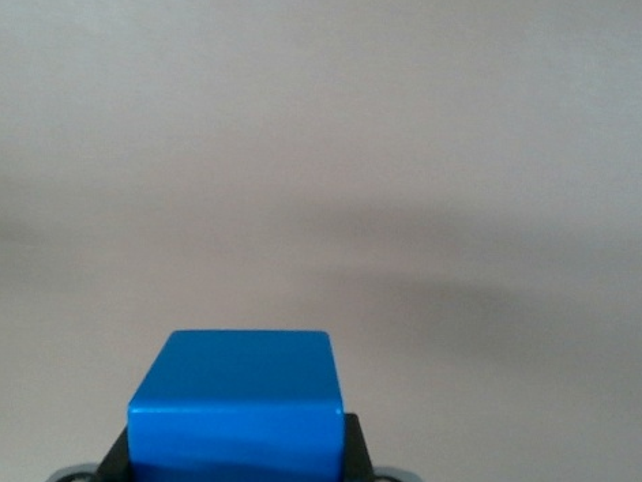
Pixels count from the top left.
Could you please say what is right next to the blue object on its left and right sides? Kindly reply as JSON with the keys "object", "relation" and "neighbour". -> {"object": "blue object", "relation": "next to", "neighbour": "black parts"}
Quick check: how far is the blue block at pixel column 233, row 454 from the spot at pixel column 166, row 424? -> around 17mm
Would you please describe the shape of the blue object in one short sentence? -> It is a box-like shape with flat faces and slightly rounded edges.
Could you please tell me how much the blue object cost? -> Can't tell from the photo.
